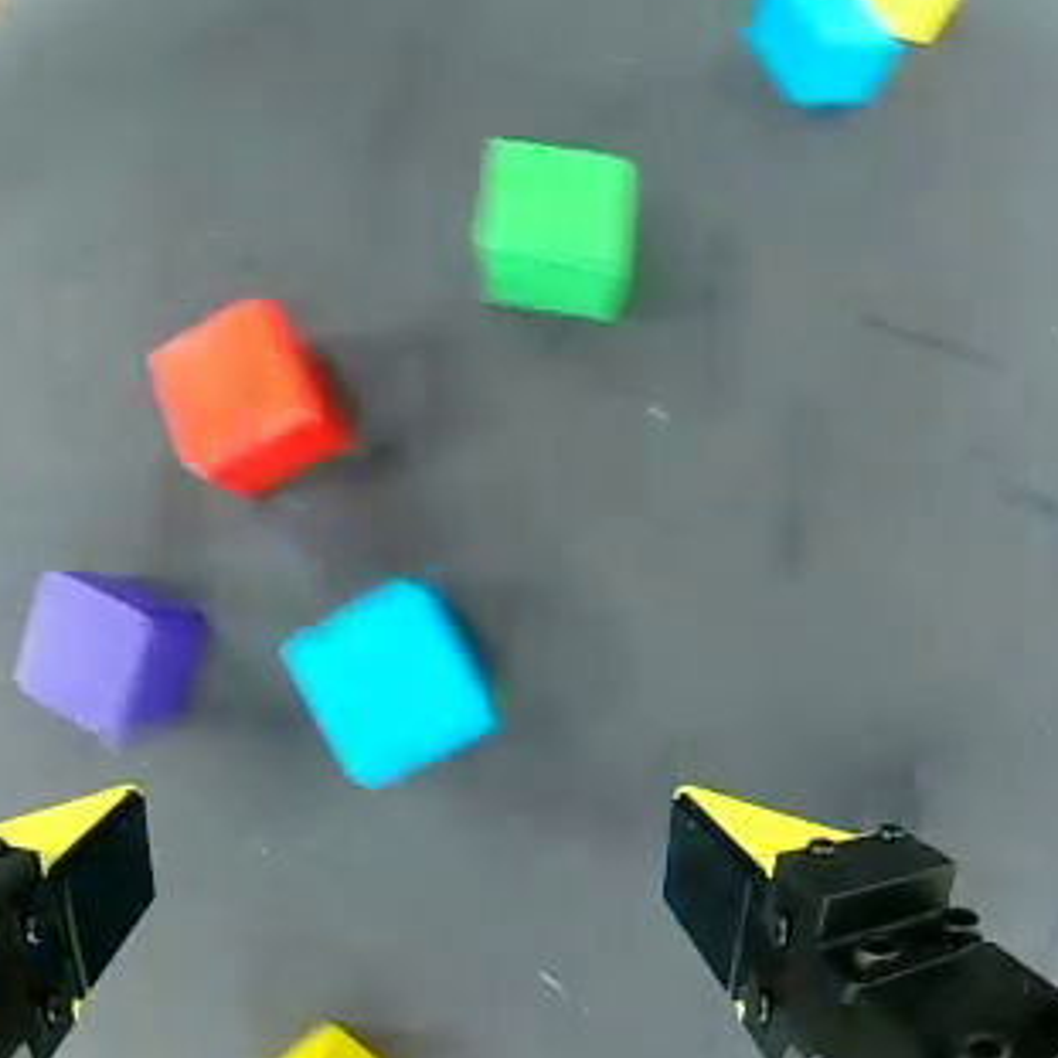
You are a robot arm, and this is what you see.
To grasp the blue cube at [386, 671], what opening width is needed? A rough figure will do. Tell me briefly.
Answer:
The estimated width of the blue cube at [386, 671] is 0.03 meters.
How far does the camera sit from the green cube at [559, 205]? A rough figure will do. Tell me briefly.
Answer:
The green cube at [559, 205] is at a depth of 0.14 meters.
